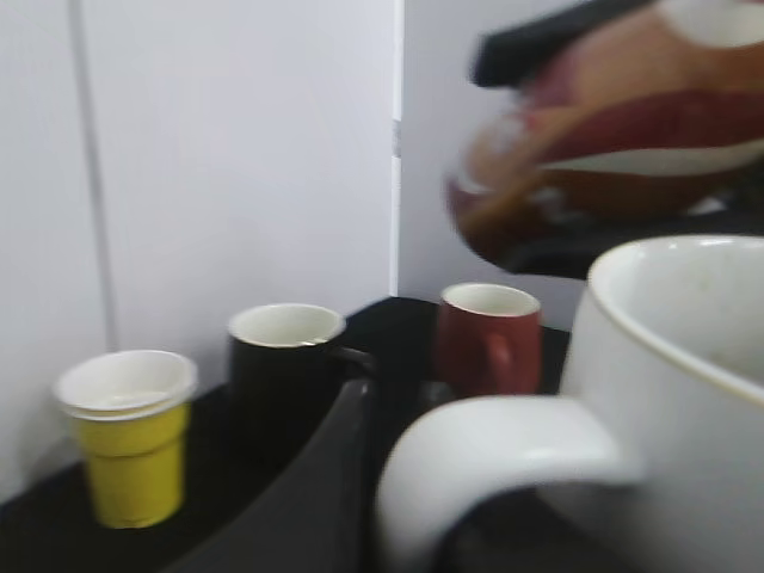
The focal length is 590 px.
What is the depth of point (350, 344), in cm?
62.3
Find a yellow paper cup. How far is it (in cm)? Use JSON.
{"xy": [125, 433], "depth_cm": 32.6}
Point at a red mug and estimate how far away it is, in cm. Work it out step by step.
Position in the image: (487, 339)
Edges: (435, 340), (542, 340)
Apparent size = 542 - 435 = 107 px
Actual size ≈ 9.4 cm
Depth = focal length · actual size / apparent size = 590 · 9.4 / 107 = 51.8 cm
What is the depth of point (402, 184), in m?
0.77
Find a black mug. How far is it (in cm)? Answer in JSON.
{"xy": [291, 380], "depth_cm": 40.3}
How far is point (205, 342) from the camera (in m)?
0.50
